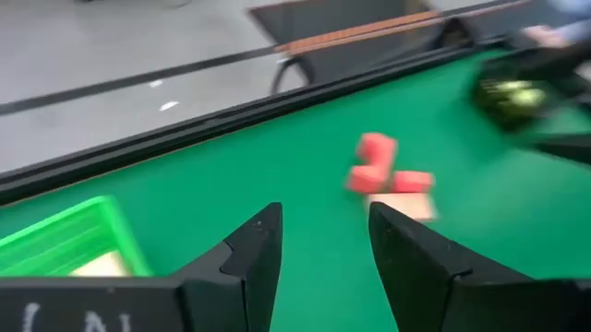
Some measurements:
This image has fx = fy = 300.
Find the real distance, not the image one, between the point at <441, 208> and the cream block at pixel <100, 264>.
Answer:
I'd say 325mm.
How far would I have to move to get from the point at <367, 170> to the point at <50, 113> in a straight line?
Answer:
Just about 1568mm.
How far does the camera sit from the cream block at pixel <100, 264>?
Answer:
220mm.
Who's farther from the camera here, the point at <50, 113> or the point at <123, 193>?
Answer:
That's the point at <50, 113>.
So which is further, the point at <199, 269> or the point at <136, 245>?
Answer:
My answer is the point at <136, 245>.
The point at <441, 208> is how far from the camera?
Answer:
About 327mm from the camera.
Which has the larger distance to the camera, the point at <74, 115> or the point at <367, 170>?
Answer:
the point at <74, 115>
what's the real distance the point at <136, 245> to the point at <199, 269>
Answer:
About 236mm, straight-line.
